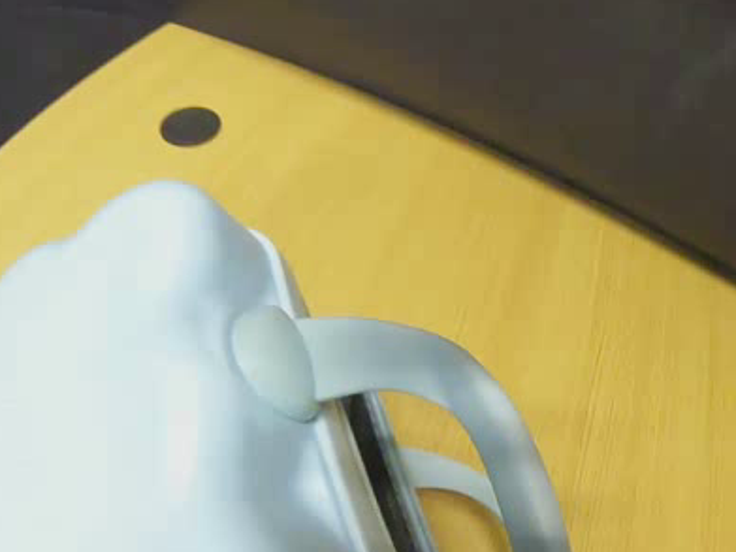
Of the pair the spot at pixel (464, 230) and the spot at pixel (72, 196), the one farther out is the spot at pixel (464, 230).
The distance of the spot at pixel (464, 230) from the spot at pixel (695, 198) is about 201 mm.
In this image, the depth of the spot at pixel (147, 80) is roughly 497 mm.
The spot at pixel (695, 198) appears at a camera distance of 452 mm.
